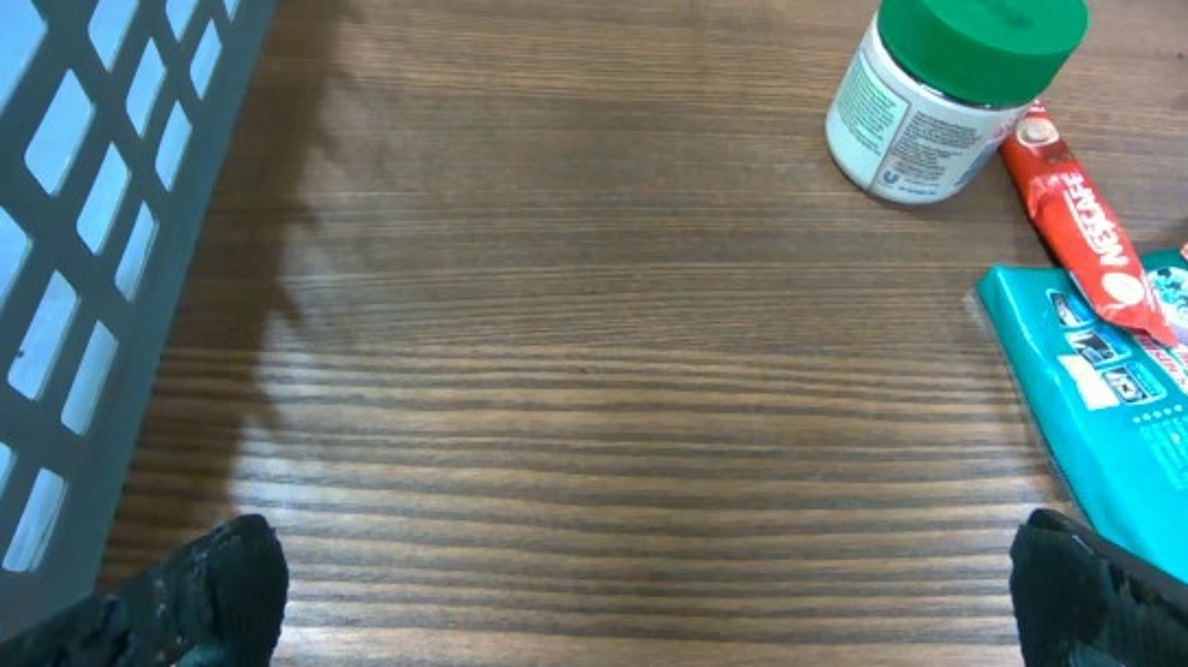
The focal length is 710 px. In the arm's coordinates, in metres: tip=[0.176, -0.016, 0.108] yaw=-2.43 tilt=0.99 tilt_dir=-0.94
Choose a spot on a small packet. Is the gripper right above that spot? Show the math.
Small packet: pixel (1070, 211)
Where the gripper would land: (593, 634)
Offset right in the picture ≈ 0.185 m
Offset up in the picture ≈ 0.159 m
Picture right, in the arm's axes = (cos(yaw), sin(yaw)) = (cos(-2.43), sin(-2.43)) = (-0.757, -0.653)
Picture up, in the arm's axes = (-sin(yaw), cos(yaw)) = (0.653, -0.757)
Move = offset right * picture right + offset up * picture up = 0.185 * (-0.757, -0.653) + 0.159 * (0.653, -0.757) = (-0.036, -0.241) m
Target = tip + move = (0.176, -0.016) + (-0.036, -0.241) = (0.140, -0.257) m
Length of the move = sqrt((-0.036)^2 + (-0.241)^2) = 0.244 m
Lined up (within 0.02 m)? 0.244 >= 0.02, so no
